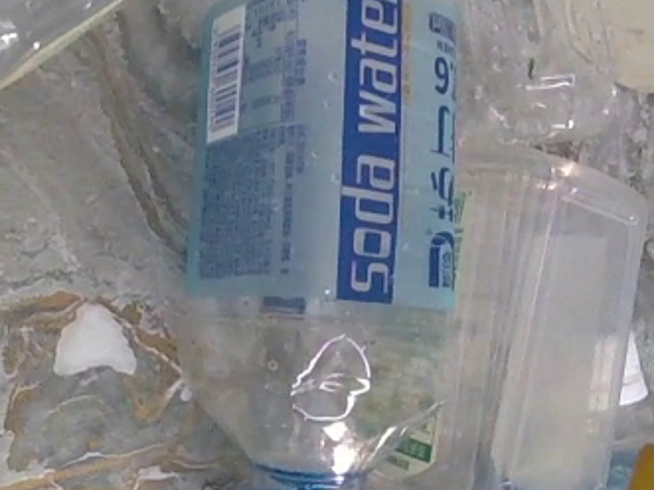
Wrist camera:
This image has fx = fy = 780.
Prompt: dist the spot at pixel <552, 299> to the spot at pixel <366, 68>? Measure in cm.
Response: Approximately 8.1 centimetres.

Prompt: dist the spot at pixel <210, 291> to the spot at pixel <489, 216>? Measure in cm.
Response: Approximately 7.3 centimetres.

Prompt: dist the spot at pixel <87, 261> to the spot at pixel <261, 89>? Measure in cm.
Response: Approximately 6.1 centimetres.

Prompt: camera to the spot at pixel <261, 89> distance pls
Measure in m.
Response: It's about 0.175 metres away.

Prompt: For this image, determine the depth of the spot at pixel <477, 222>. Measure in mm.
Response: Maybe 200 millimetres.

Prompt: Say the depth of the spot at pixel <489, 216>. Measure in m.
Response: 0.201 metres or so.

